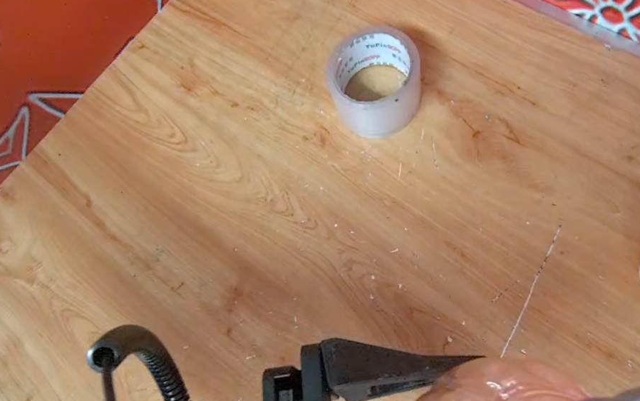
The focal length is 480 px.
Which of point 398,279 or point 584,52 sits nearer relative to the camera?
point 398,279

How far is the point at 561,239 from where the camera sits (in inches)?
16.42

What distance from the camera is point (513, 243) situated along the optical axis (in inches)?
16.80

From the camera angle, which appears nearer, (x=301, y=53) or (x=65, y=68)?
(x=301, y=53)

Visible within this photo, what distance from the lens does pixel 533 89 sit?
48.7cm

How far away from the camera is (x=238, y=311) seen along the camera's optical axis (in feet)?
1.526

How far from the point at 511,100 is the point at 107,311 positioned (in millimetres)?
457

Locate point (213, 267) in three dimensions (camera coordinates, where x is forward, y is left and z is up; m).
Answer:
(0.492, 0.105, -0.065)

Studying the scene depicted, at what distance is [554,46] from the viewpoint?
502 mm

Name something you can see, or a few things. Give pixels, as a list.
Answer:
- ribbed black cable [171,392]

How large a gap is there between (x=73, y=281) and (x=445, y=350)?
1.277 ft

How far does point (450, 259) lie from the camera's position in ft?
1.429

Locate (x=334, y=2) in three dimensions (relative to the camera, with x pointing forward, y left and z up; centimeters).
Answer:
(60.0, -2.2, 21.5)

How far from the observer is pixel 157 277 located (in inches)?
19.80

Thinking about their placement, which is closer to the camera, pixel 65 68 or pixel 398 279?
pixel 398 279

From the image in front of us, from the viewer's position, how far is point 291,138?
53.4 cm

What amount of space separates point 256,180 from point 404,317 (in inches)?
8.29

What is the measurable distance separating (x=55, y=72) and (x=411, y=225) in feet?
1.621
